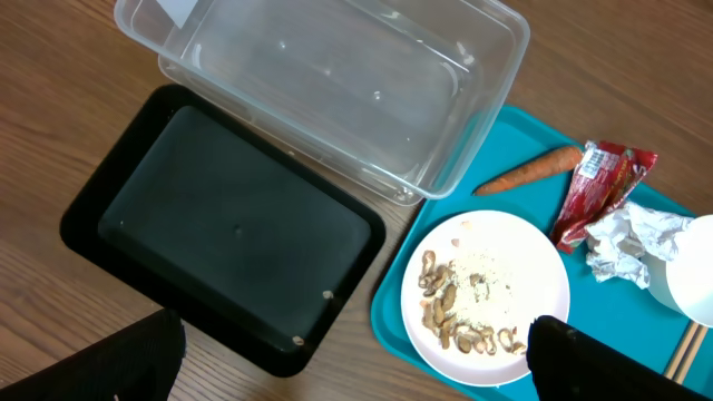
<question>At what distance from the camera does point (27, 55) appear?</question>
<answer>37.3 centimetres.</answer>
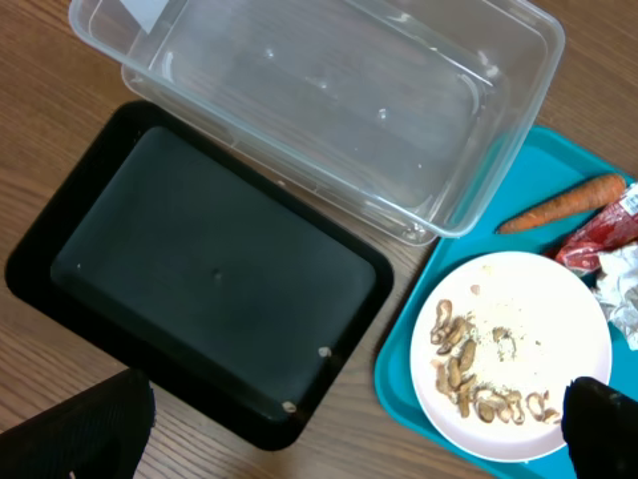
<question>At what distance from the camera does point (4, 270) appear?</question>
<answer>39.3 centimetres.</answer>
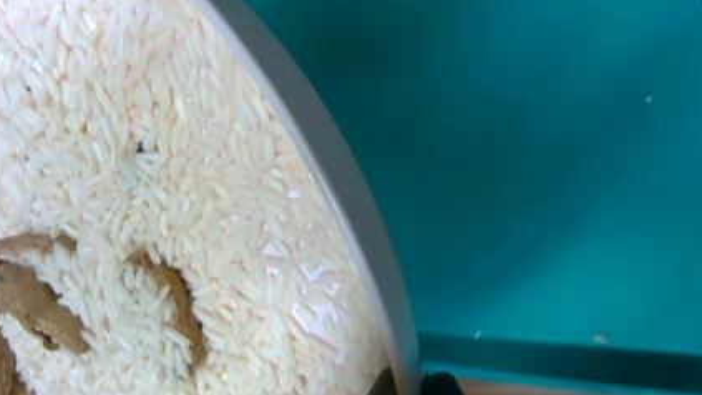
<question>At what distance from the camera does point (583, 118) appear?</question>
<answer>22.0 centimetres.</answer>
